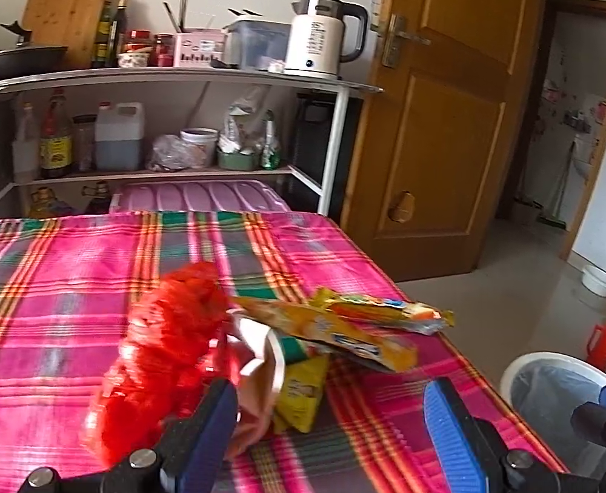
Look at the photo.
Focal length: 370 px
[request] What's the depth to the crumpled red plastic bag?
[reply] 17.7 centimetres
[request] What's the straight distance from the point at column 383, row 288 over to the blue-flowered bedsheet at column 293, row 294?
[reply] I can't spot any blue-flowered bedsheet.
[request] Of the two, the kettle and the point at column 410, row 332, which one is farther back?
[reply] the kettle
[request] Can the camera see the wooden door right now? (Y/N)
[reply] Y
